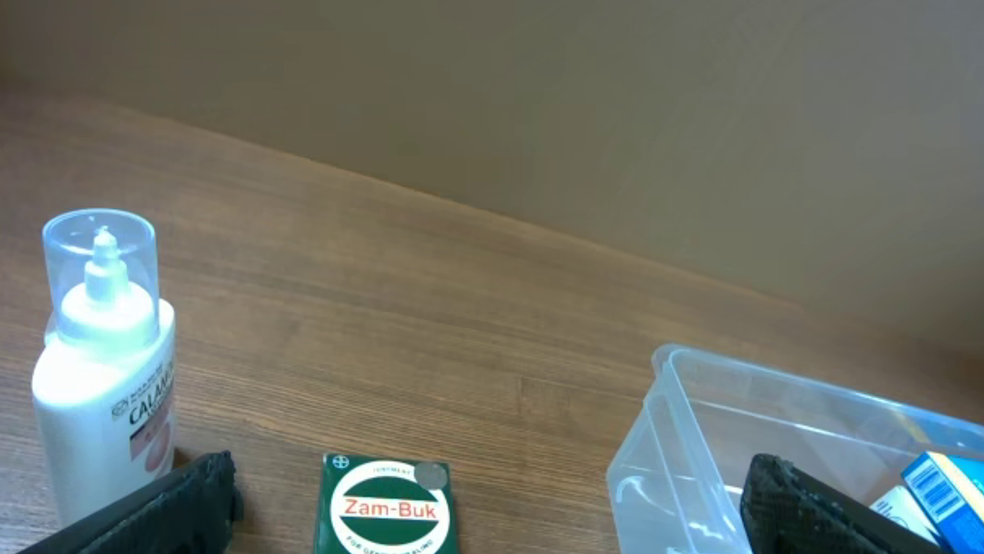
Query: Approach-axis distance from fingertips to the container seen at (728, 411), please. Use cm. Answer in JSON.
Result: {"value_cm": 18.3}
Query: Say how far the tool tip is from the green Zam-Buk box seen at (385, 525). Use cm. Answer in JSON.
Result: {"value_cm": 16.5}
Query: Relative to the gripper, how far over to the left or right is the container seen at (728, 411)? Use cm. Answer in JSON. Count right as positive.
Result: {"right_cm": 14.1}
